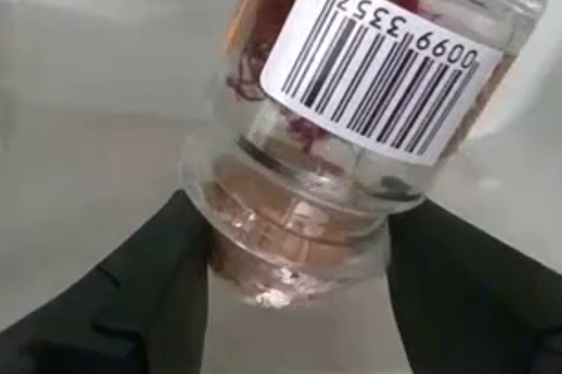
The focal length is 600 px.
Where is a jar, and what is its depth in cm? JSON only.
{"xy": [383, 24], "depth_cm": 7.2}
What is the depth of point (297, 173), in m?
0.084
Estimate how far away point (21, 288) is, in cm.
11.9
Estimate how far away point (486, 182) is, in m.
0.181
